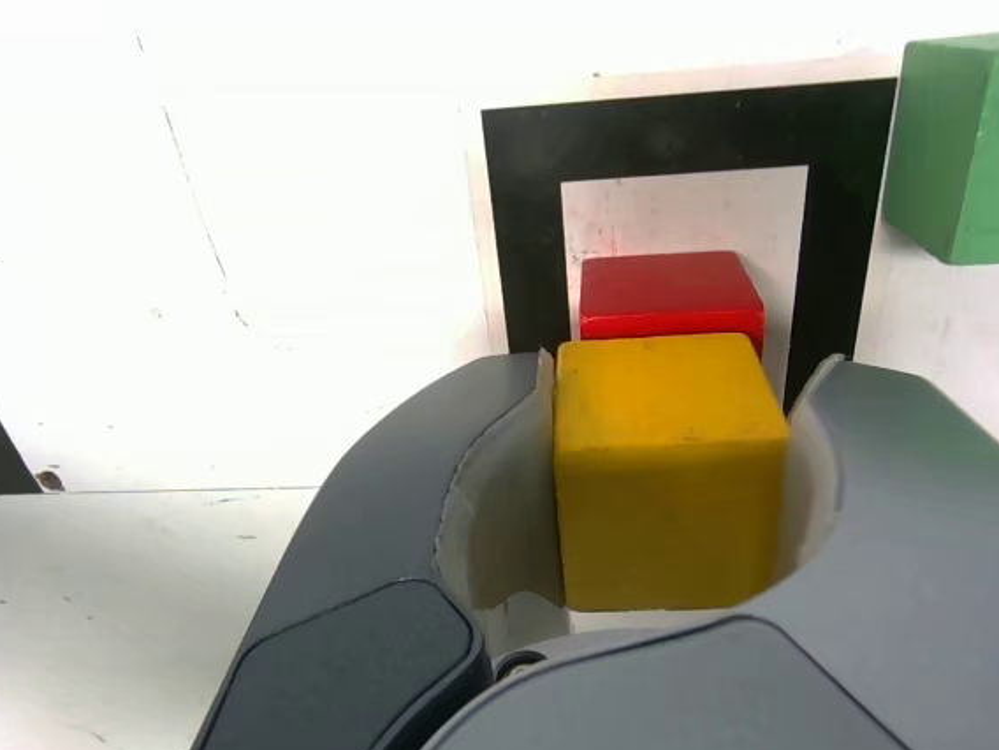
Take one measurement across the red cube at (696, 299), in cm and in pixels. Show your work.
Physical size ≈ 4.2 cm
Endpoints: (581, 288), (763, 306)
Size in pixels = √((763 − 581)² + (306 − 288)²) = 183 px
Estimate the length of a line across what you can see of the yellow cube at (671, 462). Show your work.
Physical size ≈ 5.4 cm
Endpoints: (668, 336), (675, 607)
Size in pixels = √((675 − 668)² + (607 − 336)²) = 271 px
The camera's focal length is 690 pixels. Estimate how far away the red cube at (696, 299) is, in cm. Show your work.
Distance = focal length × physical size / size in pixels = 690 × 4.2 / 183 = 15.8 cm
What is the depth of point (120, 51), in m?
0.164
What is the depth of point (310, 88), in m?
0.166
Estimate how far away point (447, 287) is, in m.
0.190
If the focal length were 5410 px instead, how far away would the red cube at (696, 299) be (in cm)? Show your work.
Distance = focal length × physical size / size in pixels = 5410 × 4.2 / 183 = 124.2 cm
